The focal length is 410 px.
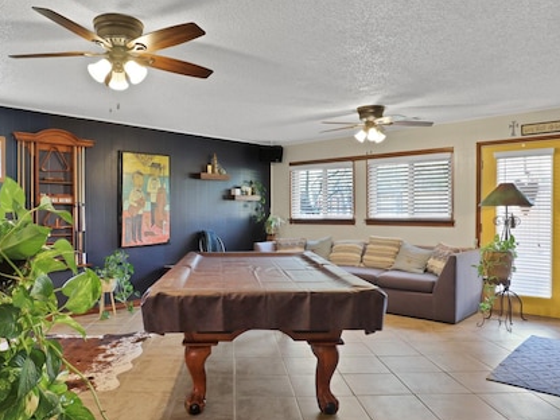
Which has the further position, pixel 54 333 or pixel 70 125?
pixel 70 125

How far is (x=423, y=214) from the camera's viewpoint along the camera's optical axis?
6.41 metres

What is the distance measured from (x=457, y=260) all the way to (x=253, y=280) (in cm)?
308

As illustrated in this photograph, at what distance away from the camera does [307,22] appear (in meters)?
2.70

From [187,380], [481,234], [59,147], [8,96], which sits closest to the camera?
[187,380]

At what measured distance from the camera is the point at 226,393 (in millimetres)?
2957

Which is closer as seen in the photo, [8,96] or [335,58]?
[335,58]

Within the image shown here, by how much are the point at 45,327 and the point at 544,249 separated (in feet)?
19.9

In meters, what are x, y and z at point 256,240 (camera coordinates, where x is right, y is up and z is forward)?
(-0.48, -0.58, 7.73)

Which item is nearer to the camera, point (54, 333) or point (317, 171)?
point (54, 333)

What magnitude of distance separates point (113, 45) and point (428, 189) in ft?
16.6

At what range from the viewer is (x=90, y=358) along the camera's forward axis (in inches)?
137

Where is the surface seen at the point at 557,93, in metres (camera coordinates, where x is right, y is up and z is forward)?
(2.87, 1.22, 4.75)

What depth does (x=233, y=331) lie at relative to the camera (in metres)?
2.46

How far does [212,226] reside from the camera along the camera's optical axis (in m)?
6.83

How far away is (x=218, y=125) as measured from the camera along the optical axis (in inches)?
236

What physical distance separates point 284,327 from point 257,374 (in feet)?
3.63

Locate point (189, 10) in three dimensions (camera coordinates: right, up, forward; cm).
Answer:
(-55, 120, 243)

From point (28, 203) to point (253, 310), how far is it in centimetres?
351

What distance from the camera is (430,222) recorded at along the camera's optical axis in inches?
249

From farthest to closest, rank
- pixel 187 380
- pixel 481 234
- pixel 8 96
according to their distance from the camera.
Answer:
1. pixel 481 234
2. pixel 8 96
3. pixel 187 380

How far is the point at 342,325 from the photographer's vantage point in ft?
8.15

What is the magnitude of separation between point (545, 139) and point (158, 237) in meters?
5.20
